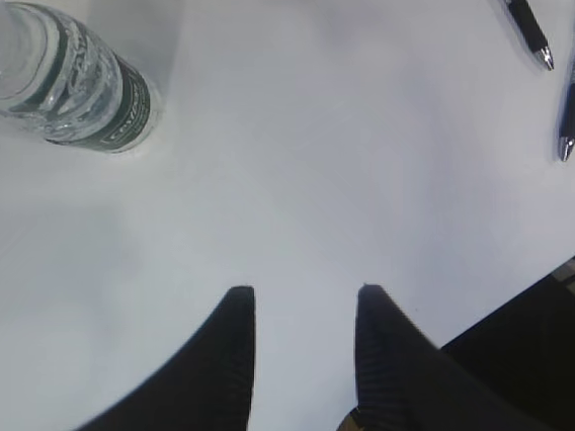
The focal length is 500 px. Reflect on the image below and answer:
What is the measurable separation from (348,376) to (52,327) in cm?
20.9

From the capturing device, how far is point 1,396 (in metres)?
0.36

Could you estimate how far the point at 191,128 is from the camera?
0.35 m

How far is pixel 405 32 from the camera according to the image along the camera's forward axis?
34.6 centimetres

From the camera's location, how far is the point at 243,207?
0.35 meters

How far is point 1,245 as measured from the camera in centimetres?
35.3

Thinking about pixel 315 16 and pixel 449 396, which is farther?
pixel 315 16

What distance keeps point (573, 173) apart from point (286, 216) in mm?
205

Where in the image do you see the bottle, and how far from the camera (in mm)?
(63,90), 225 mm

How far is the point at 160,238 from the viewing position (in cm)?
35.4

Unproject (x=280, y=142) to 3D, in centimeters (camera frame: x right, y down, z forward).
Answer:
(-0.5, -5.2, 35.0)

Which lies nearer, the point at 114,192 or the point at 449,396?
the point at 449,396

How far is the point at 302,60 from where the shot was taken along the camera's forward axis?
1.138ft

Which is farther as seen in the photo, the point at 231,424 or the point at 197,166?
the point at 197,166

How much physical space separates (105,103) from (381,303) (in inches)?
7.90

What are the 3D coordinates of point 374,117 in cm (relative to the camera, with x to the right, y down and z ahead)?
(6.1, -6.9, 34.9)

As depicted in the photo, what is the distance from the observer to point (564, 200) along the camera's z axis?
352mm

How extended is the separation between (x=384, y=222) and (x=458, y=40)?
138mm
